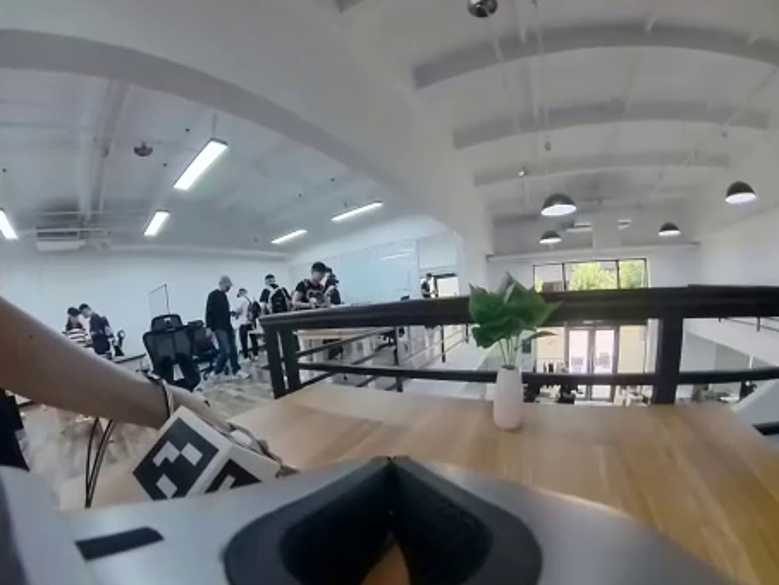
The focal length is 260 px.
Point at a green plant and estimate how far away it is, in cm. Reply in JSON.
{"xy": [511, 315], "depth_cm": 37.9}
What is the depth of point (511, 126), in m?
2.986
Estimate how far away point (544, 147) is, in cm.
318.2
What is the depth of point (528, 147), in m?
3.338
